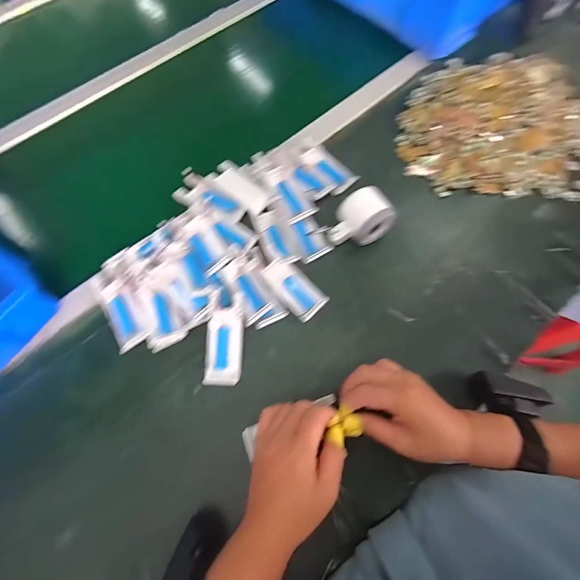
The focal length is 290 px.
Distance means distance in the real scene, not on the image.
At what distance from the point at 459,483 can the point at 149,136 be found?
2.859 feet

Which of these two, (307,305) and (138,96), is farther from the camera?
(138,96)

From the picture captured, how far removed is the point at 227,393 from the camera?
1.366 feet

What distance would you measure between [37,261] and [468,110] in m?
0.76

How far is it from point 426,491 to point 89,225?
2.421 ft

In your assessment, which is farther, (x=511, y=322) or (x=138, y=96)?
(x=138, y=96)

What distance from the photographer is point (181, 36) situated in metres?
0.66

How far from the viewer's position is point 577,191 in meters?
0.41

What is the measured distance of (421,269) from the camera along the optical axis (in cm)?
38.4

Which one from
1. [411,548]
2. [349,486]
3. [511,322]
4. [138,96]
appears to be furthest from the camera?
[138,96]

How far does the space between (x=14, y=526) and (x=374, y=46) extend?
1005 millimetres

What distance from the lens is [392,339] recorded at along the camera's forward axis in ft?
1.30

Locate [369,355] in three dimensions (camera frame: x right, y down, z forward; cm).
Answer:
(11.2, 9.2, 40.3)

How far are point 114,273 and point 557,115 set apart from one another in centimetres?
68.4

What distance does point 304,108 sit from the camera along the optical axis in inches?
30.94

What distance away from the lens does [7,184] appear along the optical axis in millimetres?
489

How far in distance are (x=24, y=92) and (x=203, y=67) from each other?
2.048ft

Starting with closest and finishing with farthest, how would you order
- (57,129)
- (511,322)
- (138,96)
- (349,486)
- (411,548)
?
(411,548)
(349,486)
(511,322)
(57,129)
(138,96)

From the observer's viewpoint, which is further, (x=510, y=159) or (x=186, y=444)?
(x=510, y=159)

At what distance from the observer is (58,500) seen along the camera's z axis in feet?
1.22

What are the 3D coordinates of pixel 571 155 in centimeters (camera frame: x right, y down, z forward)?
(42.4, -20.2, 42.7)

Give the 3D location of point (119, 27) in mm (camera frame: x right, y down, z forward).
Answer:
(-504, -776, 861)

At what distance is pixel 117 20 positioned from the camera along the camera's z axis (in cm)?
84.0
